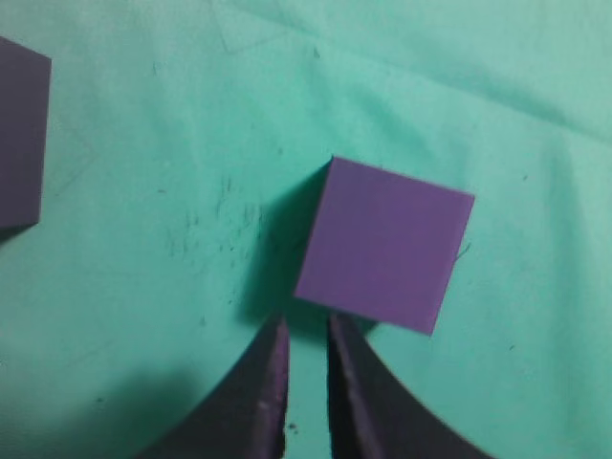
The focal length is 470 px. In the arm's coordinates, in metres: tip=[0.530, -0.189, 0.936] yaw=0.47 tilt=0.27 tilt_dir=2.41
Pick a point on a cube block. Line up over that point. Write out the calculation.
Cube block: pixel (384, 245)
Where the gripper would land: (315, 253)
Offset right in the picture ≈ 0.026 m
Offset up in the picture ≈ 0.004 m
Picture right, in the arm's axes = (cos(yaw), sin(yaw)) = (cos(0.47), sin(0.47)) = (0.892, 0.453)
Picture up, in the arm's axes = (-sin(yaw), cos(yaw)) = (-0.453, 0.892)
Move = offset right * picture right + offset up * picture up = 0.026 * (0.892, 0.453) + 0.004 * (-0.453, 0.892) = (0.021, 0.015) m
Goal = tip + move = (0.530, -0.189) + (0.021, 0.015) = (0.551, -0.174) m
Distance to move = sqrt(0.021^2 + 0.015^2) = 0.026 m
Already lined up (within 0.02 m)? 0.026 >= 0.02, so no
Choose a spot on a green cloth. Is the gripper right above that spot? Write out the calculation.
Green cloth: pixel (192, 115)
Where the gripper would land: (315, 253)
Offset right in the picture ≈ -0.062 m
Offset up in the picture ≈ 0.053 m
Picture right, in the arm's axes = (cos(yaw), sin(yaw)) = (cos(0.47), sin(0.47)) = (0.892, 0.453)
Picture up, in the arm's axes = (-sin(yaw), cos(yaw)) = (-0.453, 0.892)
Move = offset right * picture right + offset up * picture up = -0.062 * (0.892, 0.453) + 0.053 * (-0.453, 0.892) = (-0.079, 0.019) m
Goal = tip + move = (0.530, -0.189) + (-0.079, 0.019) = (0.451, -0.170) m
Distance to move = sqrt((-0.079)^2 + 0.019^2) = 0.081 m
Lined up (within 0.02 m)? 0.081 >= 0.02, so no
